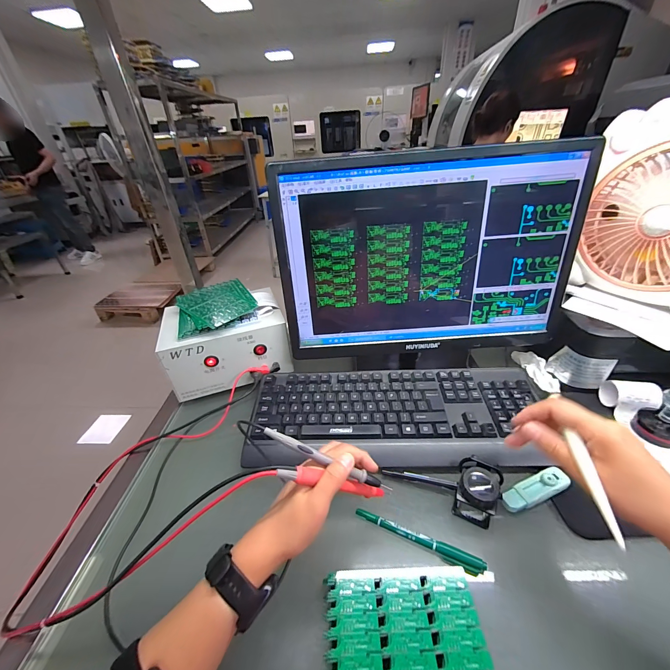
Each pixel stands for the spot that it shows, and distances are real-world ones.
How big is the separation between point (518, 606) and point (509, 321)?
0.36 meters

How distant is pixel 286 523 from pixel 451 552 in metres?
0.18

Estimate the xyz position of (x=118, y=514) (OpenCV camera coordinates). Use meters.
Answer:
(-0.269, 0.223, 0.369)

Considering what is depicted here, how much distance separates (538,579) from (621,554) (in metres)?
0.09

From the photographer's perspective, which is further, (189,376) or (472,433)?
(189,376)

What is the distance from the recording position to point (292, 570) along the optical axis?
12.24 inches

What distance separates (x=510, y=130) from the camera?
4.828 feet

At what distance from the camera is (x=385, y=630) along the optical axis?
256 millimetres

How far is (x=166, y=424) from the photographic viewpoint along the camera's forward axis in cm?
48.7

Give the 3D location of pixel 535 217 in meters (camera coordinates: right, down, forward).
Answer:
(0.282, -0.165, 0.418)

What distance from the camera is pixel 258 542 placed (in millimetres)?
258

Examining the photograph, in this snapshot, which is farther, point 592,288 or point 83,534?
point 592,288

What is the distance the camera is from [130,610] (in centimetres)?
29.7

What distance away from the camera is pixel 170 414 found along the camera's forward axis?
0.51 m

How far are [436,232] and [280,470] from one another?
14.49 inches

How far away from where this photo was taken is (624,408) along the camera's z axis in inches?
17.30

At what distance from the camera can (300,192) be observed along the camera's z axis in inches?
15.89

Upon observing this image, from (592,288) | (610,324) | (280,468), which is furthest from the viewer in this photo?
(592,288)

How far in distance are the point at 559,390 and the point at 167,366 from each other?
24.82 inches

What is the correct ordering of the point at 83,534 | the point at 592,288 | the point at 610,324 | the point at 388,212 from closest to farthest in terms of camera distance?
the point at 83,534, the point at 610,324, the point at 592,288, the point at 388,212

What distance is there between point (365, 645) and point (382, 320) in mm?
559

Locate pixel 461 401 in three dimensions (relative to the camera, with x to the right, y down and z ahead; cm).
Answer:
(19.0, 9.9, 44.6)
